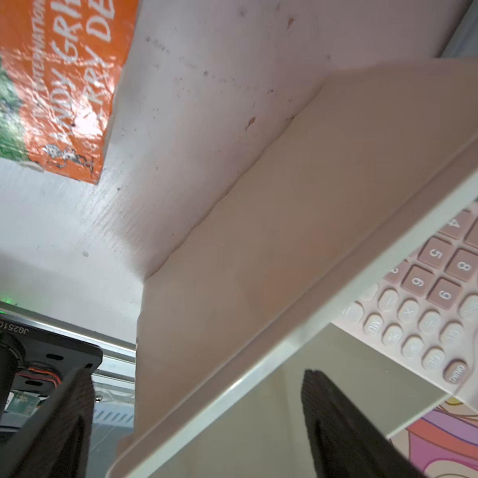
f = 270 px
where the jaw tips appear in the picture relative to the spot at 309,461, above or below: above
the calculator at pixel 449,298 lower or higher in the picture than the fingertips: higher
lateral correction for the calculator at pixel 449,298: right
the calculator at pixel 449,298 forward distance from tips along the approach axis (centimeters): 9.4
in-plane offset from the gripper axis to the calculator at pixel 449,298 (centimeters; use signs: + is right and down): [17.5, 4.0]
